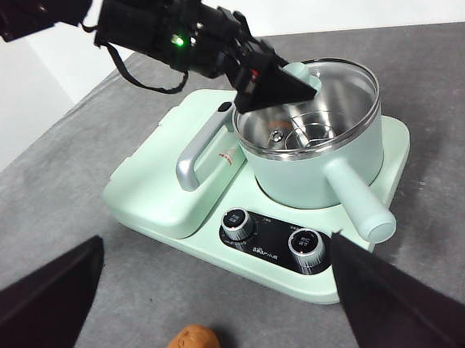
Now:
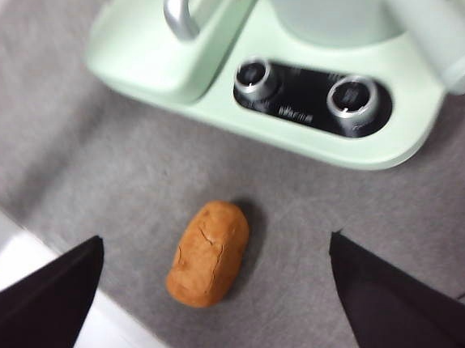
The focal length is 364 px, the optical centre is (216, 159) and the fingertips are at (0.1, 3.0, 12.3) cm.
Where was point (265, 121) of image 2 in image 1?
[242, 257]
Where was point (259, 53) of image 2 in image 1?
[241, 204]
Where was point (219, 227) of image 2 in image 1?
[196, 346]
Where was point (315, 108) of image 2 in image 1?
[280, 250]
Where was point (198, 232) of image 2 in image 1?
out of view
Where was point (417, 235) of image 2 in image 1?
out of view
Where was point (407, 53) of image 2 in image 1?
[343, 215]
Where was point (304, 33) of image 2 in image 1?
[274, 194]
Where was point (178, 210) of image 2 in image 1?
[158, 335]
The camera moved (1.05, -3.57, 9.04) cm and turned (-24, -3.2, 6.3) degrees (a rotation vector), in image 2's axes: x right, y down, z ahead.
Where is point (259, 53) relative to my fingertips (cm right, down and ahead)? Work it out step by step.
Same point in image 1: (241, 204)
Lens distortion: small
Corrected for the turn = (241, 204) rotated by (24, 3.2, -6.3) degrees = (259, 44)
Shift in y = 44 - 53 = -9 px, too small to triangulate
Depth ≈ 33.4 cm
Right of the camera = (x - centre x) × depth / focal length = (259 - 216) × 33.4 / 364 = 3.9 cm
Down from the camera = (y - centre y) × depth / focal length = (53 - 159) × 33.4 / 364 = -9.7 cm
Offset = (right, down, depth) - fingertips = (3.9, -9.7, 33.4) - (0.1, 3.0, 12.3) = (3.8, -12.7, 21.1) cm
Between the fingers? no
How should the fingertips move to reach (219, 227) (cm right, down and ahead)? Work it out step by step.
Same point in image 1: (196, 346)
Lens distortion: small
Corrected for the turn = (196, 346) rotated by (24, 3.2, -6.3) degrees = (228, 179)
Shift in y = 179 - 227 = -48 px
Pixels from centre = 179 - 159 = 20 px
Depth = (focal length × move down - pixels from centre × move ahead) / shift = (364 × (-3.57) - 20 × 9.04) / (-48) = (-1299.48 - 180.8) / (-48) = -1480.28 / (-48) = 30.8 cm
Right of the camera = (x - centre x) × depth / focal length = (219 - 216) × 30.8 / 364 = 0.3 cm
Down from the camera = (y - centre y) × depth / focal length = (227 - 159) × 30.8 / 364 = 5.8 cm
Offset = (right, down, depth) - fingertips = (0.3, 5.8, 30.8) - (0.1, 3.0, 12.3) = (0.2, 2.8, 18.5) cm
Between the fingers? no
